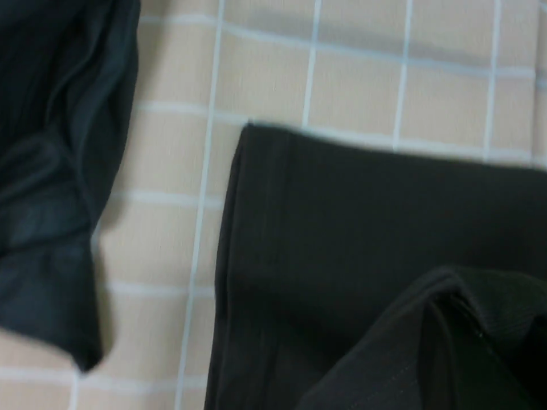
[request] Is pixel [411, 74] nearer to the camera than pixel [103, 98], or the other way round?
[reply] I'd say pixel [103, 98].
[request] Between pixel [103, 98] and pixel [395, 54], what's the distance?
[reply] Just about 13.7 cm.
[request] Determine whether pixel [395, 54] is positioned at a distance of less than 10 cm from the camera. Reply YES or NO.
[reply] NO.
